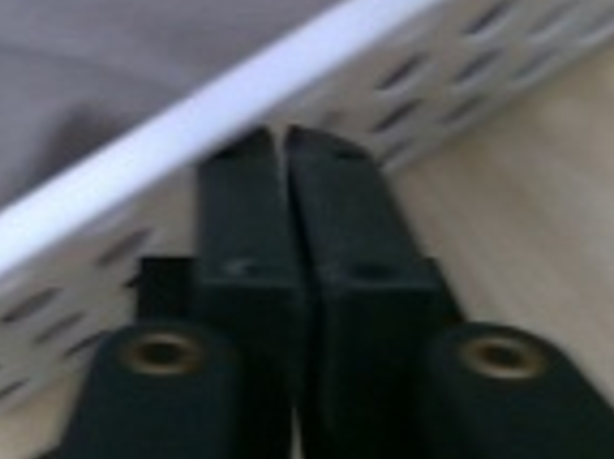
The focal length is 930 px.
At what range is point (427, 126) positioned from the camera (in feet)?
0.486

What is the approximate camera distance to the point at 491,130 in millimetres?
170

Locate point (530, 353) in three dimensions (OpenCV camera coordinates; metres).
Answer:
(0.016, 0.009, 0.072)

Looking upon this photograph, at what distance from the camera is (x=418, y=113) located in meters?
0.134

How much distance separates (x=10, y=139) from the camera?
0.156 m

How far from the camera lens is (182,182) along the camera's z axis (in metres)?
0.093

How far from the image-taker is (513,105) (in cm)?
17.1

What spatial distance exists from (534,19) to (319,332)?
0.215ft

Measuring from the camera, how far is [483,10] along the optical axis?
102 mm

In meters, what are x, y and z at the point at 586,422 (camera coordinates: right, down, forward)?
(0.018, 0.012, 0.065)

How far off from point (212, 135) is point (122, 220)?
13 millimetres

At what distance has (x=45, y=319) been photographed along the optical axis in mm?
108

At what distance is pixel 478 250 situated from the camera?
0.538 feet

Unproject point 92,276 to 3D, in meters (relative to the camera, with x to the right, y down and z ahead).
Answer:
(-0.024, 0.005, 0.101)

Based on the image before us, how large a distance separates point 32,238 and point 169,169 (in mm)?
14
